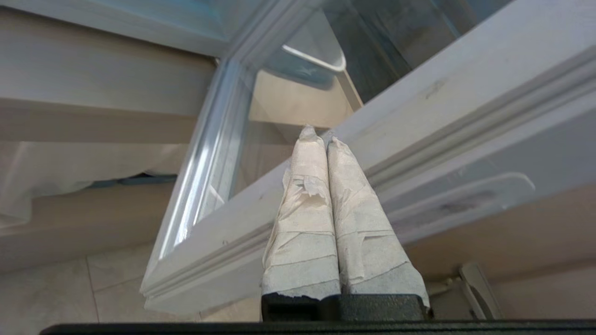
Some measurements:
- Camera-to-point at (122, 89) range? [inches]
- ~14.4 inches
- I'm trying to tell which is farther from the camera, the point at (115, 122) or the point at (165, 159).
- the point at (165, 159)
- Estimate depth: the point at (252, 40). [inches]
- ~17.4 inches
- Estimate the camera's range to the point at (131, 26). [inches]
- ~14.8 inches
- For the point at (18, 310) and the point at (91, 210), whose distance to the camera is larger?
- the point at (18, 310)
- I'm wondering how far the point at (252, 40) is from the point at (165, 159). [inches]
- ~17.4 inches
